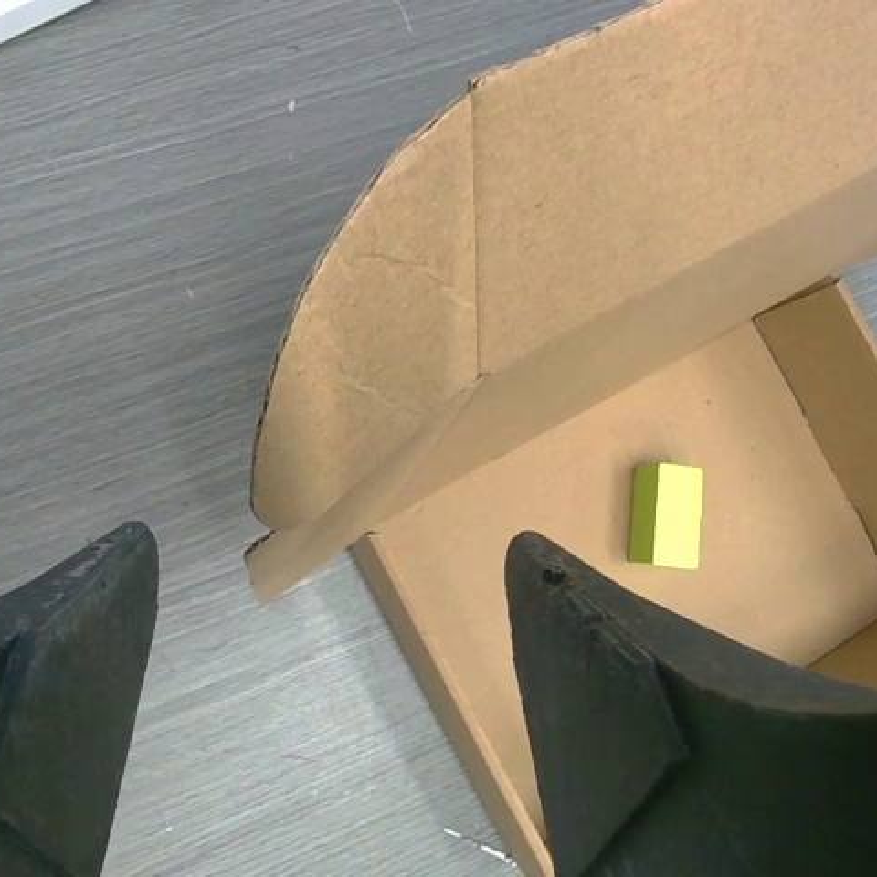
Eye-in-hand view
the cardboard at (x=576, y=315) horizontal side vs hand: right
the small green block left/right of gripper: right
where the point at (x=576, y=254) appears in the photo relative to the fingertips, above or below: above
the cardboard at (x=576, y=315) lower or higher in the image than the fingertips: higher
